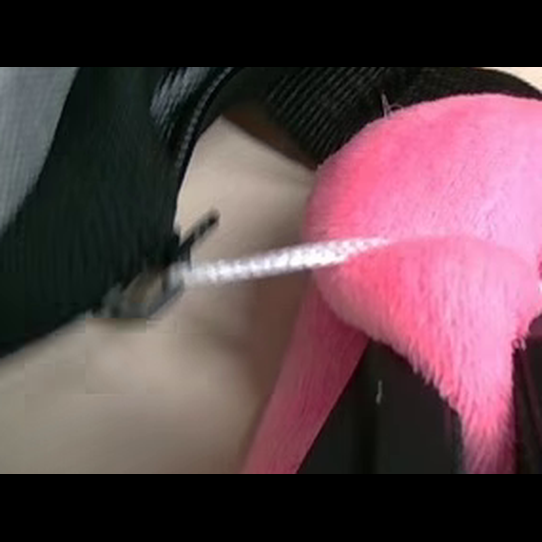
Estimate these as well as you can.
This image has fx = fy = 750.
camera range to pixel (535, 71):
16 centimeters
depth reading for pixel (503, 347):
7 centimeters
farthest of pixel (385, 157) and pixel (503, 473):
pixel (385, 157)
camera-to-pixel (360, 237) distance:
8 centimeters
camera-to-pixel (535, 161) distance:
9 centimeters
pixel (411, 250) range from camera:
8 centimeters
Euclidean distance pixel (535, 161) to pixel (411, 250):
3 centimeters
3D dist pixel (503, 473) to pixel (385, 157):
4 centimeters
